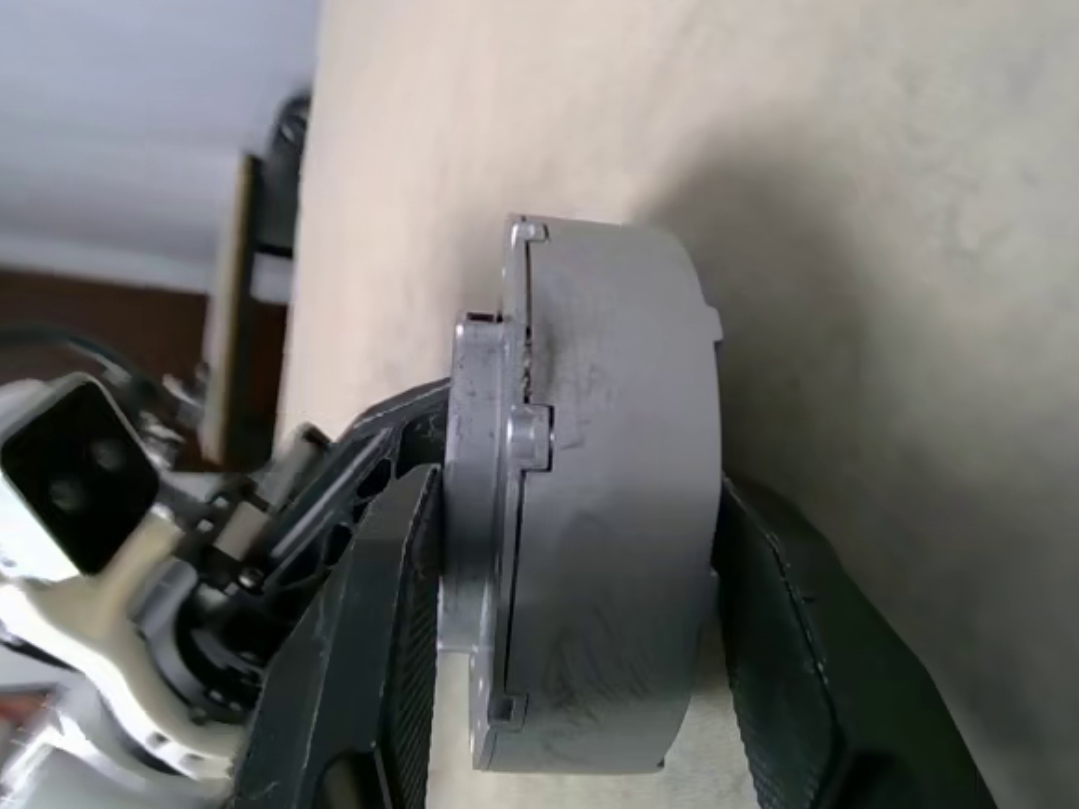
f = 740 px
<question>open gripper how much for the round grey motor housing? Tell me briefly.</question>
<answer>Roughly 3.2 cm.</answer>
<question>So how far away from us is the round grey motor housing in this picture? Tell me briefly.</question>
<answer>Close to 8.2 cm.</answer>
<question>The round grey motor housing: how long? Tell me briefly.</question>
<answer>I make the round grey motor housing about 7.1 cm.</answer>
